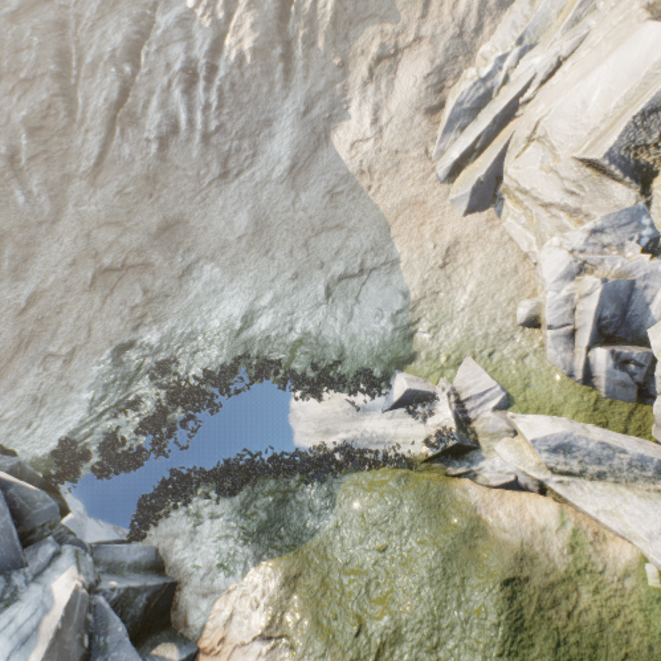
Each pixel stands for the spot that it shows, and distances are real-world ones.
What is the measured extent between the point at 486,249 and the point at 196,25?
1018 inches

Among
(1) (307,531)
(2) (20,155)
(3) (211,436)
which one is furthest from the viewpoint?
(2) (20,155)

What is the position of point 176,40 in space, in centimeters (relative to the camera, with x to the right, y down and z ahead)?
(-1015, -1929, 2781)

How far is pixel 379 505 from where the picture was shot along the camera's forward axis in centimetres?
1079

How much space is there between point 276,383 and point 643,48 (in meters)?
15.9

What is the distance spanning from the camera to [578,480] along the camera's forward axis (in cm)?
983

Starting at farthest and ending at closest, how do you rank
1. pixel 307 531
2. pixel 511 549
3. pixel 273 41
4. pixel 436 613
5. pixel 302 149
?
pixel 273 41 → pixel 302 149 → pixel 307 531 → pixel 511 549 → pixel 436 613

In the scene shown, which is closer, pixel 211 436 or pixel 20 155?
pixel 211 436

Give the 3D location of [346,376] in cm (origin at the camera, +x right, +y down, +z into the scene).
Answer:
(59, 160, 1494)

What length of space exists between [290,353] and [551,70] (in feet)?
49.0

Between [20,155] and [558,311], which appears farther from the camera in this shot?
[20,155]

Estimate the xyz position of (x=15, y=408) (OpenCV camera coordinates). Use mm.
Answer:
(-13983, 3437, 19439)

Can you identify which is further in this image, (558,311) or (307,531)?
(558,311)

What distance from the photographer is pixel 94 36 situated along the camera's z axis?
30.4m

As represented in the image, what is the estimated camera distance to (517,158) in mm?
15661

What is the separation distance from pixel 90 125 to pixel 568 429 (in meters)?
31.3

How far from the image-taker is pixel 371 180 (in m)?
19.9

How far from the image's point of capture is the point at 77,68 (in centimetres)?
2972

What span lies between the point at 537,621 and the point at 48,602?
368 inches

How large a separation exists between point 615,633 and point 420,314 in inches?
389

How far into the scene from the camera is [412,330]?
1502cm

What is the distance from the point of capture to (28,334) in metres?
21.6

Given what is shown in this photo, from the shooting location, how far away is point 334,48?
2397cm
